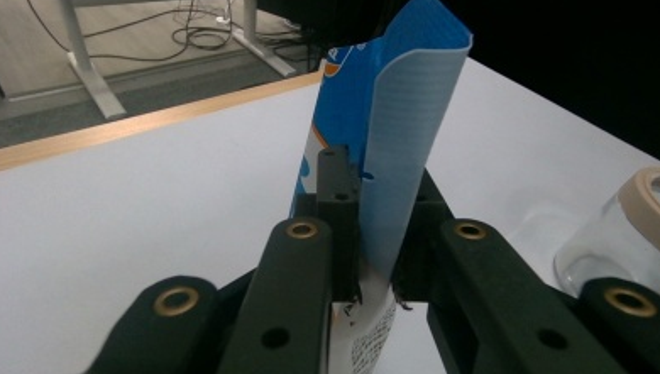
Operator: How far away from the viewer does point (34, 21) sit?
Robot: 172.2 cm
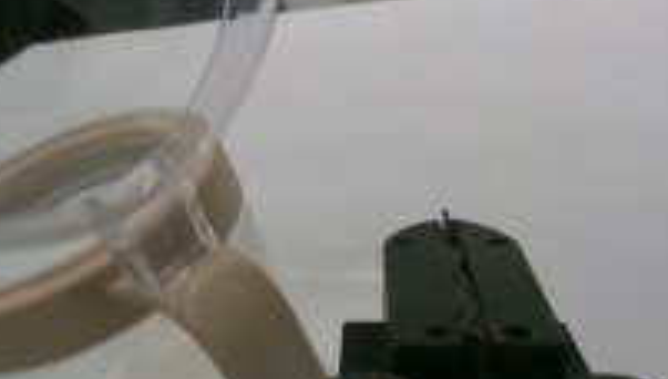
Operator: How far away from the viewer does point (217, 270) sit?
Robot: 13.2 cm
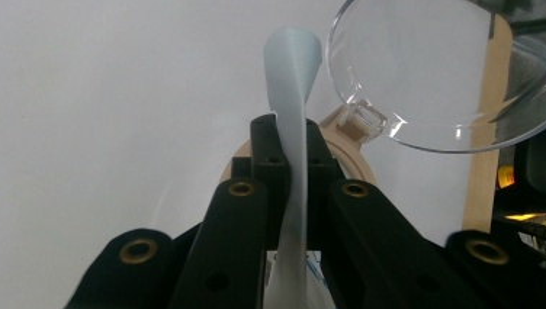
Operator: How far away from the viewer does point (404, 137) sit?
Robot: 14.2 cm
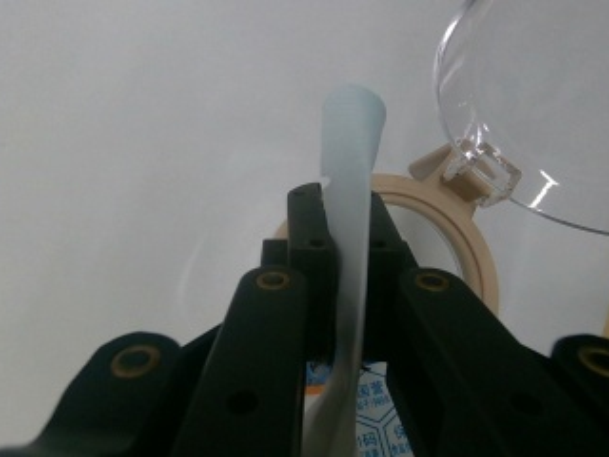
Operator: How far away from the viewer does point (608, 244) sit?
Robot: 25.4 cm
